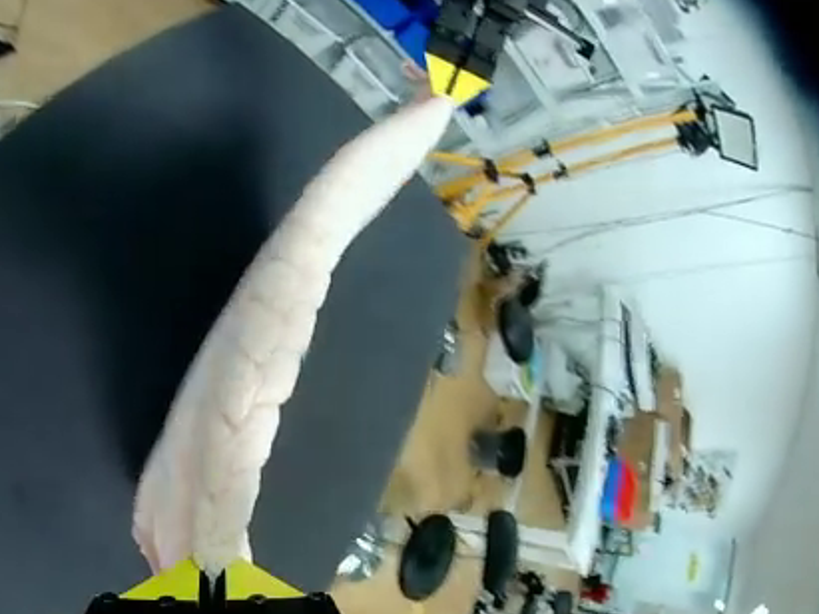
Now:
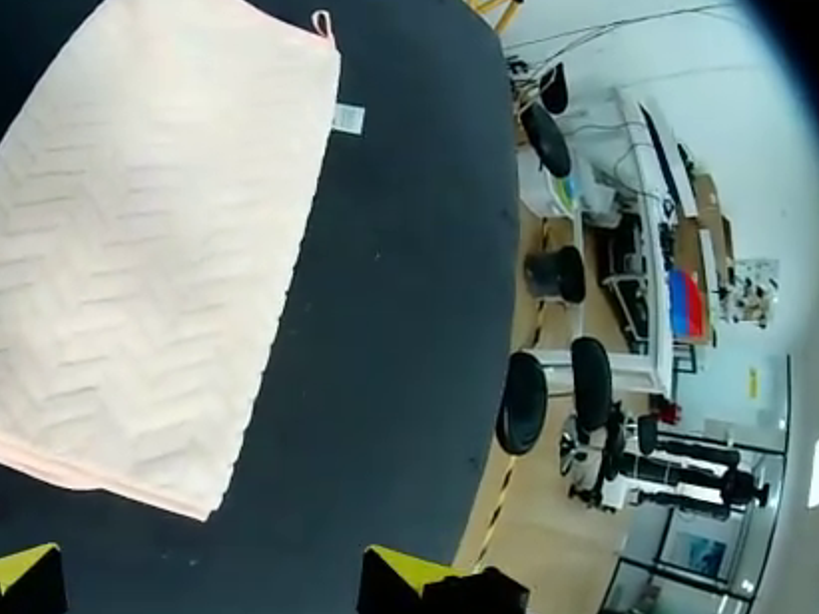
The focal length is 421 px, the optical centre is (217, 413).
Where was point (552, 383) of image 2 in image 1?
[469, 547]
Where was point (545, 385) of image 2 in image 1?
[454, 546]
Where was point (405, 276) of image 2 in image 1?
[310, 440]
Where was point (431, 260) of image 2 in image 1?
[333, 432]
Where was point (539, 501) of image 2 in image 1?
out of view
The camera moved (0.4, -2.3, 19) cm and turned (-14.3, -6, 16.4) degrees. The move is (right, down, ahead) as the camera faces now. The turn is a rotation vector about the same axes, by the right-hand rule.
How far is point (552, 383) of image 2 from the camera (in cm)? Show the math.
Same point in image 1: (469, 547)
Lens distortion: too large to triangulate
Depth by eye ~ 100.8 cm
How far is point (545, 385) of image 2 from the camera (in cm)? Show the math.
Same point in image 1: (454, 546)
Lens distortion: too large to triangulate
Depth by eye ~ 98.7 cm
